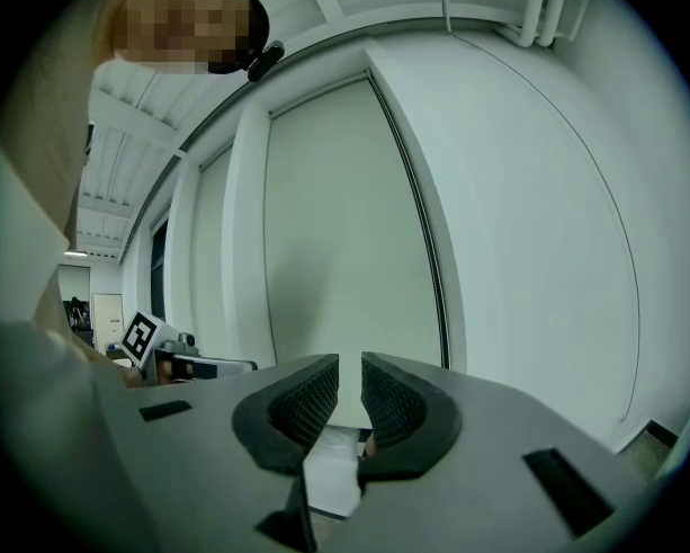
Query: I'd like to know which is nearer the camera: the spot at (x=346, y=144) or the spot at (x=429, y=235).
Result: The spot at (x=429, y=235)
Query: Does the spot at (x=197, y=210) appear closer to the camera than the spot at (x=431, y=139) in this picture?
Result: No
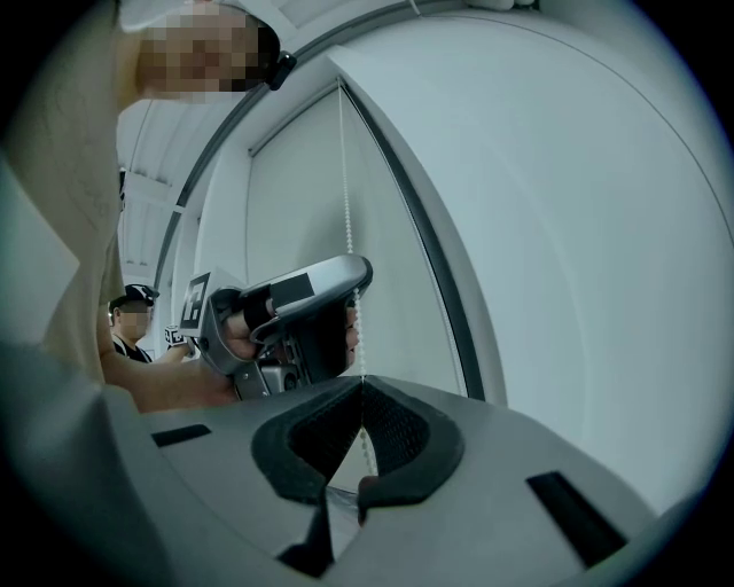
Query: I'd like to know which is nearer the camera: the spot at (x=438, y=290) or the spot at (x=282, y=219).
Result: The spot at (x=438, y=290)
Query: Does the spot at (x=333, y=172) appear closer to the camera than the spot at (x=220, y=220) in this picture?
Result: Yes
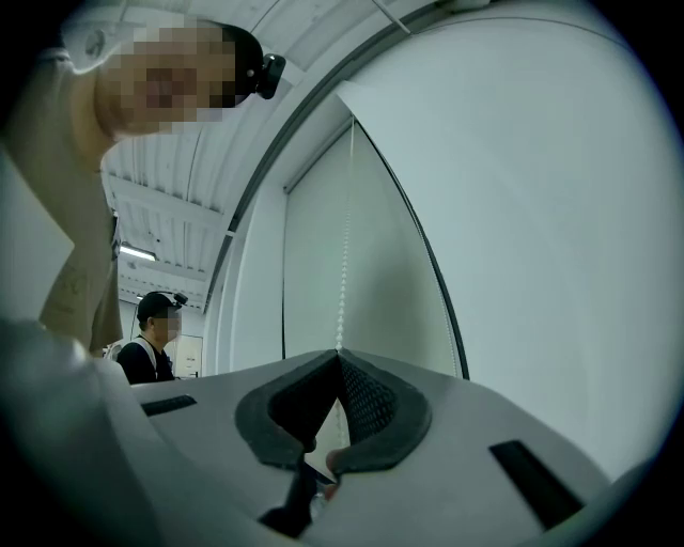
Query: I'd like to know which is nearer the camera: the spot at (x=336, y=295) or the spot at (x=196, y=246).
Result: The spot at (x=336, y=295)
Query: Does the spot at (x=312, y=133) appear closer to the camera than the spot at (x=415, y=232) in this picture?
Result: No
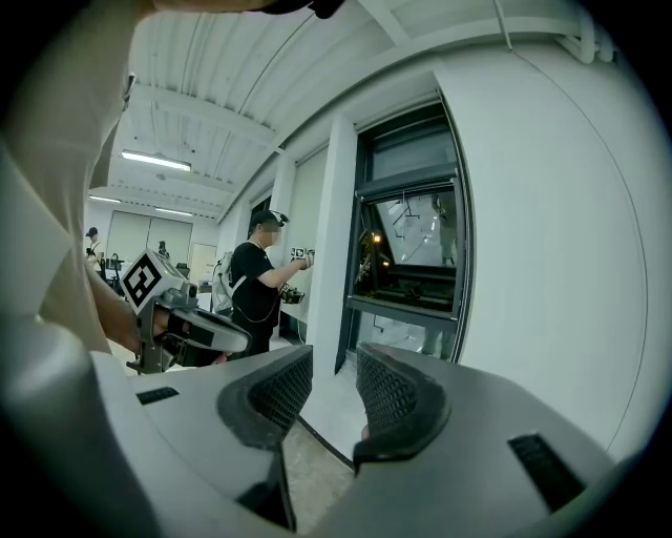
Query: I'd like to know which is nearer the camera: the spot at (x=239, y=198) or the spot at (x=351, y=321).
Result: The spot at (x=351, y=321)
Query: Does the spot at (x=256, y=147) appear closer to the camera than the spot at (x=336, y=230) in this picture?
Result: No
